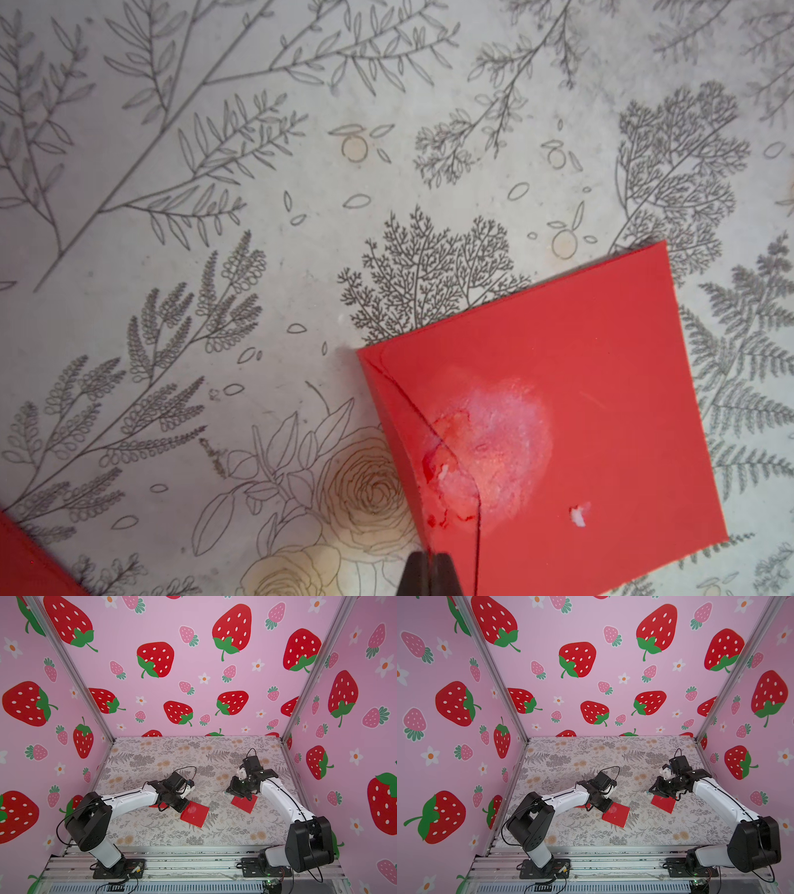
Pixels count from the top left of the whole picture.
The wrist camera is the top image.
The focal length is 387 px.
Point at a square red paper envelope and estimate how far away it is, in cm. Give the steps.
Location: (589, 375)
Edge pixels: (508, 296), (614, 589)
Span in the image = √((614 − 508)² + (589 − 296)²) = 312 px
Physical span ≈ 10.7 cm
Depth = focal length × physical span ÷ span in the image = 387 × 10.7 ÷ 312 = 13.3 cm
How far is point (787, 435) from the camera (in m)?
0.15
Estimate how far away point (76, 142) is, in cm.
9.9
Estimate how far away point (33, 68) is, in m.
0.10
